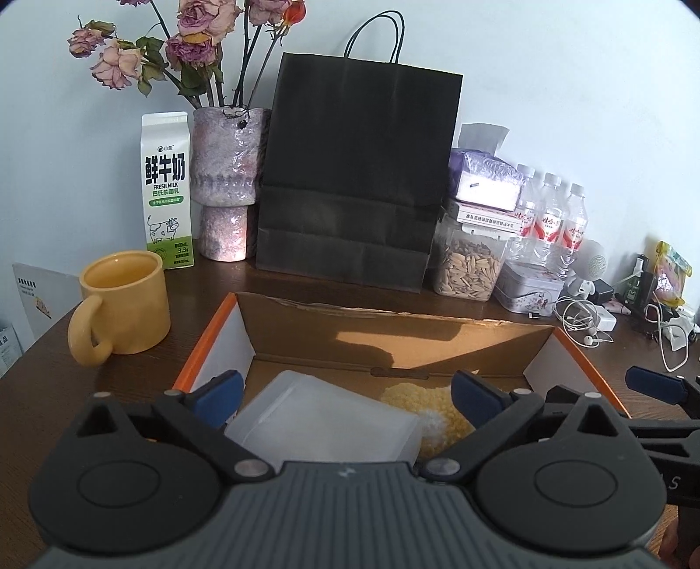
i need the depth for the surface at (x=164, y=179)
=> 37.9 centimeters.
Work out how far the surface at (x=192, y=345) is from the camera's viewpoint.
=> 30.8 centimeters.
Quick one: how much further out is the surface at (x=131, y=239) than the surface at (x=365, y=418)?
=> 44.9 centimeters.
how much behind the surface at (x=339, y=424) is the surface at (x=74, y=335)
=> 5.7 centimeters.
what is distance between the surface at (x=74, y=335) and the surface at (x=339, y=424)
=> 23.6 centimeters.
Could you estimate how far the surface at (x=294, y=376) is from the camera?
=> 17.8 centimeters.
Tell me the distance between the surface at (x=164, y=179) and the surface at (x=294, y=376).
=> 36.1 centimeters.
